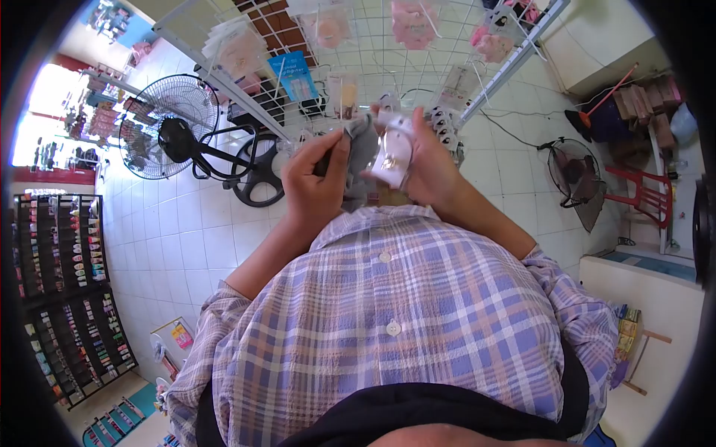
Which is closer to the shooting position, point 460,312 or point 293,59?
point 460,312

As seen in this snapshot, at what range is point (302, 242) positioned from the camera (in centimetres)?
27.9

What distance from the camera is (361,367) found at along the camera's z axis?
156 millimetres

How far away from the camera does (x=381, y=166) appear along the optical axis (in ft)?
1.066

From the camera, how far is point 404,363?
14.7cm

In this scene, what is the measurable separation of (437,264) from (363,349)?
101 millimetres

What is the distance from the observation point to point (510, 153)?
1.242 m

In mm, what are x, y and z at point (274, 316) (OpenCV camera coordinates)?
(-77, 77, 186)

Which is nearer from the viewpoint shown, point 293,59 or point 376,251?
point 376,251

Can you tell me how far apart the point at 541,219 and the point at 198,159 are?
203.6cm

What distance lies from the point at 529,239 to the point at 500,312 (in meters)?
0.227

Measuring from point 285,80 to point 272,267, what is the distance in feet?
1.419

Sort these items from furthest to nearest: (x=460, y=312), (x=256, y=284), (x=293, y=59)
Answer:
(x=293, y=59) > (x=256, y=284) > (x=460, y=312)

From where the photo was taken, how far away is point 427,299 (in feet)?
0.599

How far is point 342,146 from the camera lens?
0.244 meters

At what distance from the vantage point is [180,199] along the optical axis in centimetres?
140.5

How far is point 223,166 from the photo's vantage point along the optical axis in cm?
128.2

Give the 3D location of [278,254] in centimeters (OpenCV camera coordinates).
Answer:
(-10.4, 3.0, 28.1)

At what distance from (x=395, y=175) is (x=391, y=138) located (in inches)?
2.10

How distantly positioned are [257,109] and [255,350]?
26.07 inches

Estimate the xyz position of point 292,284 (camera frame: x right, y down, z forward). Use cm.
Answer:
(-7.0, 5.5, 22.6)

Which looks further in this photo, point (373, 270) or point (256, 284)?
point (256, 284)

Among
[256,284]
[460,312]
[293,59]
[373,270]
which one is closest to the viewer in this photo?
[460,312]
